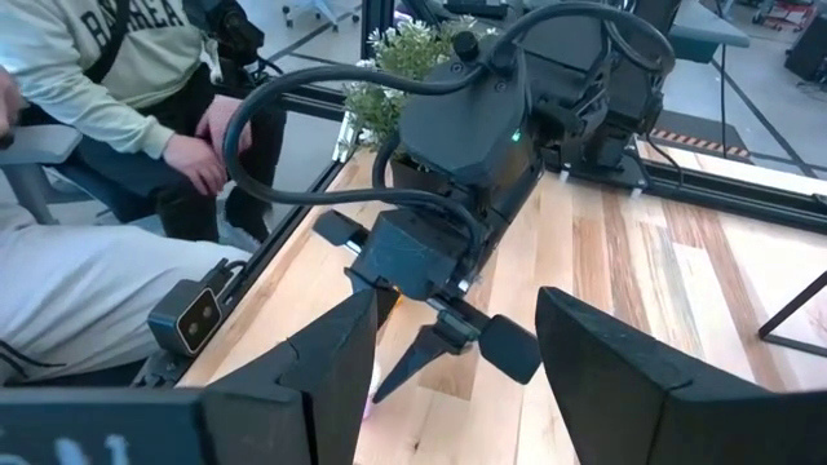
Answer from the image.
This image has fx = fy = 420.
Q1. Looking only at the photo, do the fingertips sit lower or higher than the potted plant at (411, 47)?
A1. lower

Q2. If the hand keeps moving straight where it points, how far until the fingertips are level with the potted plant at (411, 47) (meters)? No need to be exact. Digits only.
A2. 0.35

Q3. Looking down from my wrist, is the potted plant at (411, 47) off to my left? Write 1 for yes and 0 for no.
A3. 1

